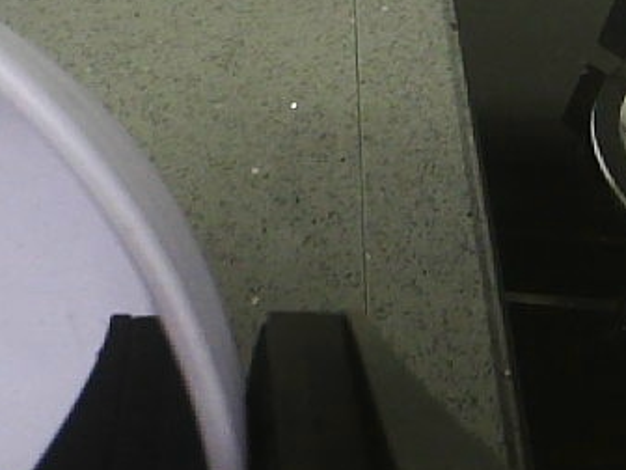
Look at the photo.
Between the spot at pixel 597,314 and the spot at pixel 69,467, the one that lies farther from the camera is the spot at pixel 597,314.
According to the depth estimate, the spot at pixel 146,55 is 20.2 inches from the camera.
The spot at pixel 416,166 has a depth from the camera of 19.0 inches.
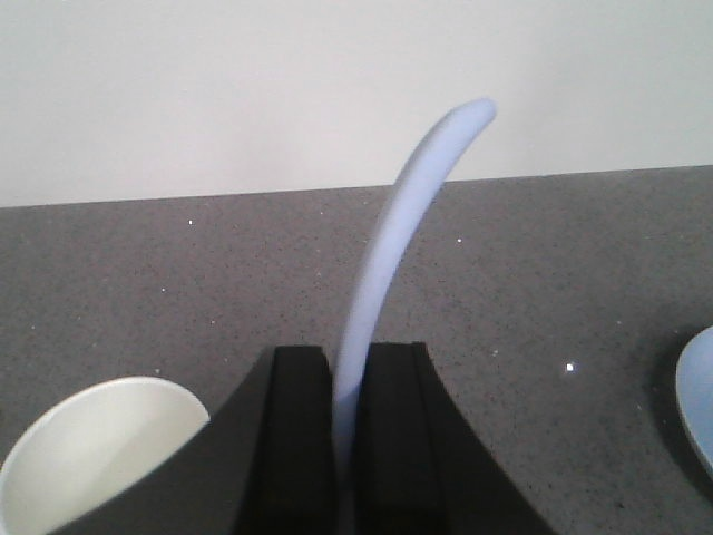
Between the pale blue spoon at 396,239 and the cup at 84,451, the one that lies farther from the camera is the cup.
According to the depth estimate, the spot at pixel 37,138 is 23.1 inches from the camera.
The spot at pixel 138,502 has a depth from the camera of 2.6 inches.
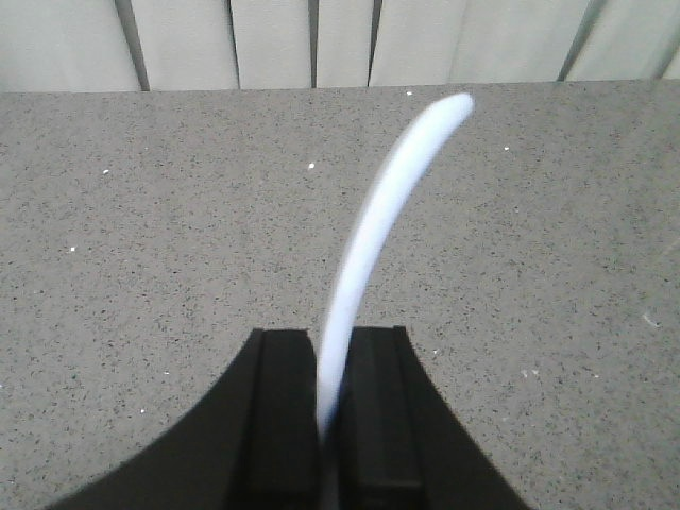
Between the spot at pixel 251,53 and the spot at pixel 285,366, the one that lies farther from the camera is the spot at pixel 251,53.
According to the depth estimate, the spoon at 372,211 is 3.7 inches from the camera.
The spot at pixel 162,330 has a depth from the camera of 15.1 inches.
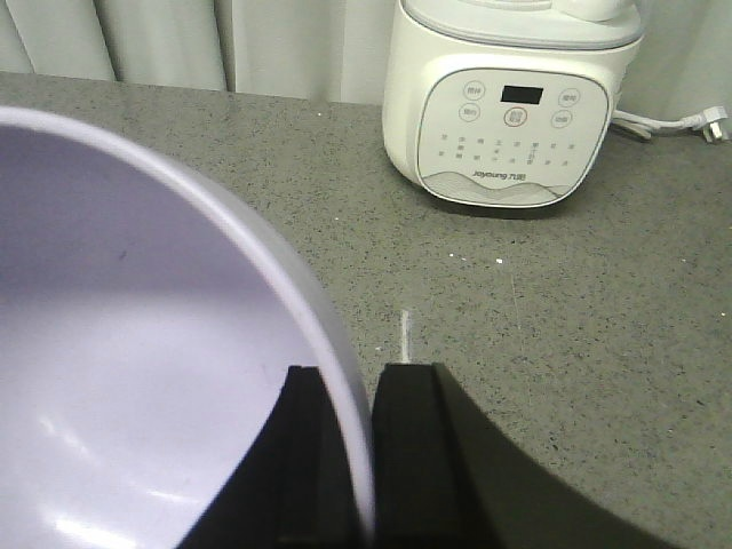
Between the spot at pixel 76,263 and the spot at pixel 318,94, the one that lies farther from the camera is the spot at pixel 318,94.
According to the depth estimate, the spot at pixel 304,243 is 19.8 inches from the camera.
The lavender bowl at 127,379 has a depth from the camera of 6.0 inches.
